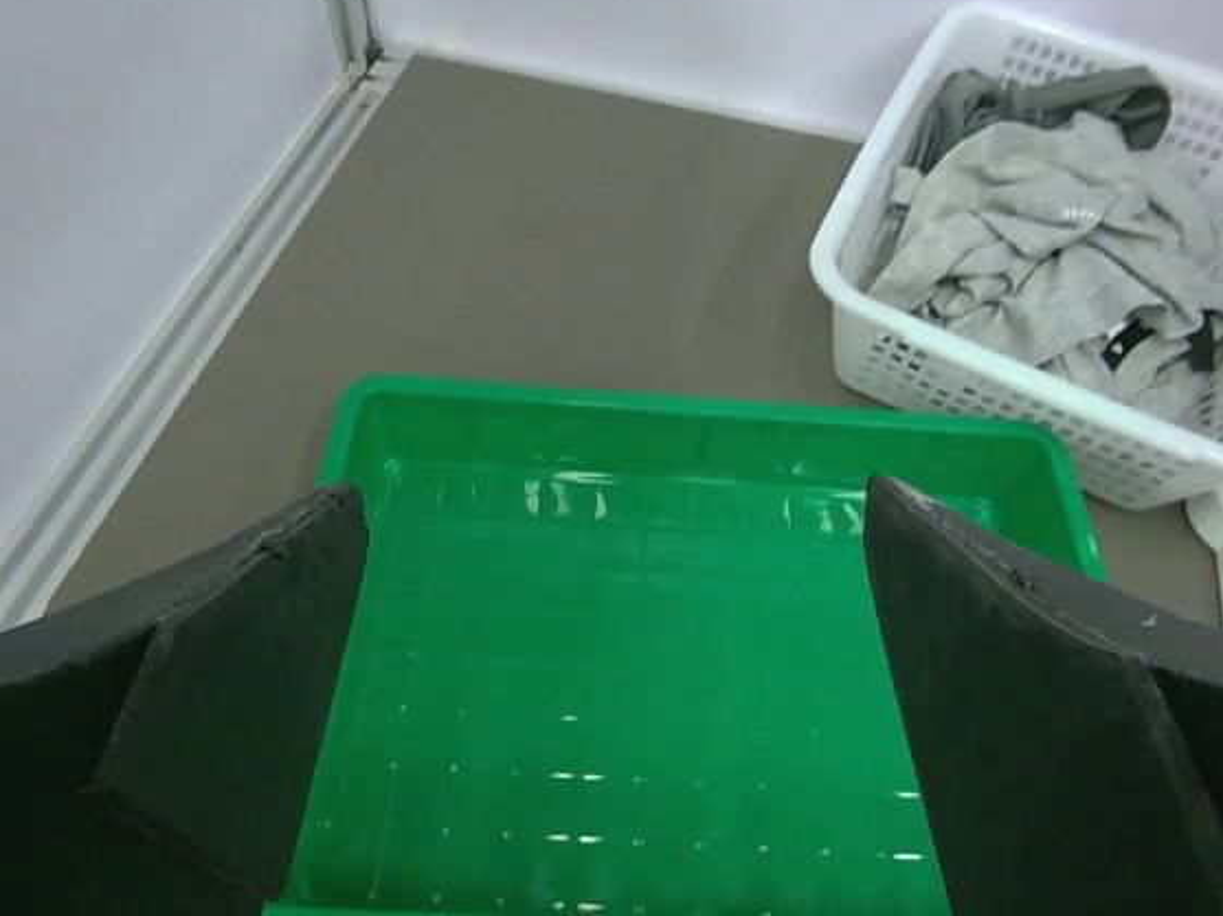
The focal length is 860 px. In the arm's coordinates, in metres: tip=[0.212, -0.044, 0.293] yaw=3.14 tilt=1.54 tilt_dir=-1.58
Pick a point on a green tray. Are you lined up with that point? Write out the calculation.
Green tray: pixel (642, 631)
Where the gripper would land if lowered vertically: (560, 834)
Error right in the picture ≈ 0.038 m
Error up in the picture ≈ 0.093 m
Picture right, in the arm's axes = (cos(yaw), sin(yaw)) = (cos(3.14), sin(3.14)) = (-1.000, 0.002)
Picture up, in the arm's axes = (-sin(yaw), cos(yaw)) = (-0.002, -1.000)
Move = error right × picture right + error up × picture up = 0.038 × (-1.000, 0.002) + 0.093 × (-0.002, -1.000) = (-0.038, -0.093) m
New position = tip + move = (0.212, -0.044) + (-0.038, -0.093) = (0.174, -0.137) m
Length of the move = √((-0.038)² + (-0.093)²) = 0.100 m
Lined up (within 0.02 m)? 0.100 ≥ 0.02, so no
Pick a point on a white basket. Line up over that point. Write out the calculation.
White basket: pixel (923, 354)
Where the gripper would land if lowered vertically: (560, 834)
Error right in the picture ≈ 0.178 m
Error up in the picture ≈ 0.212 m
Picture right, in the arm's axes = (cos(yaw), sin(yaw)) = (cos(3.14), sin(3.14)) = (-1.000, 0.002)
Picture up, in the arm's axes = (-sin(yaw), cos(yaw)) = (-0.002, -1.000)
Move = error right × picture right + error up × picture up = 0.178 × (-1.000, 0.002) + 0.212 × (-0.002, -1.000) = (-0.178, -0.212) m
New position = tip + move = (0.212, -0.044) + (-0.178, -0.212) = (0.034, -0.256) m
Length of the move = √((-0.178)² + (-0.212)²) = 0.277 m
Lined up before moving (within 0.02 m)? 0.277 ≥ 0.02, so no
